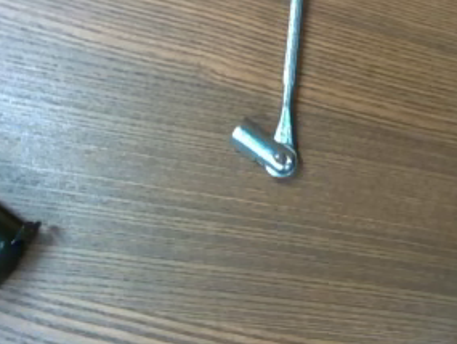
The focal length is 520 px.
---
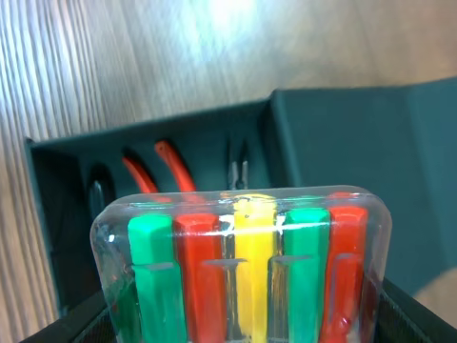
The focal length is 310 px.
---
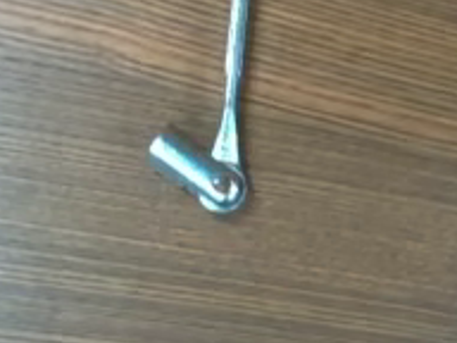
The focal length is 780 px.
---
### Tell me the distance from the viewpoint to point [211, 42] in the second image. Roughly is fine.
311 mm

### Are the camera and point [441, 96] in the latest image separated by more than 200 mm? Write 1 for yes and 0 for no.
1

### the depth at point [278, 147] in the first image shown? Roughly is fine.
260 mm

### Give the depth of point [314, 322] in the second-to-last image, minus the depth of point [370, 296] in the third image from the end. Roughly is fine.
-201 mm

